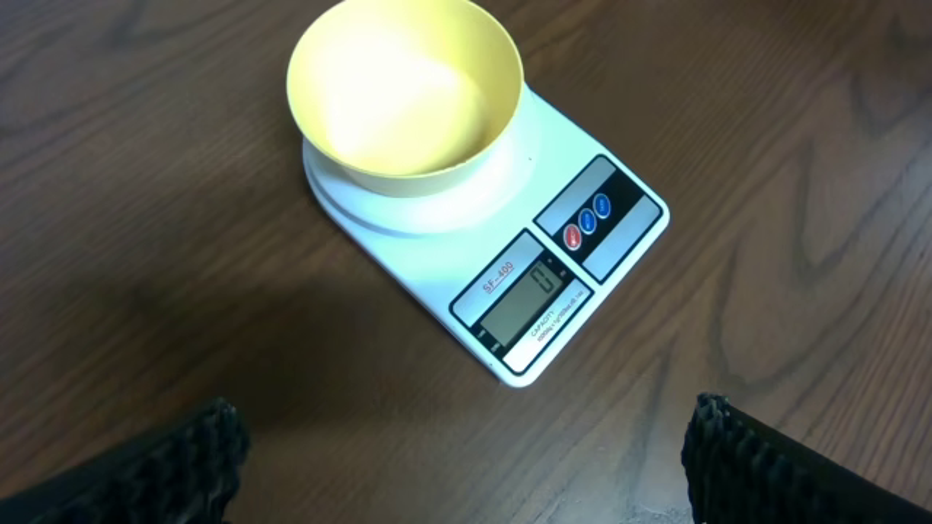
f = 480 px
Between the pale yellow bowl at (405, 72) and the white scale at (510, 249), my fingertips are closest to the white scale.
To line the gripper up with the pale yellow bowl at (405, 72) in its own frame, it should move 3.9 cm left and 5.0 cm up.
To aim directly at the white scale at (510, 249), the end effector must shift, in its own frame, down.
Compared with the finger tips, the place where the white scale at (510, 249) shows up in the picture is higher.
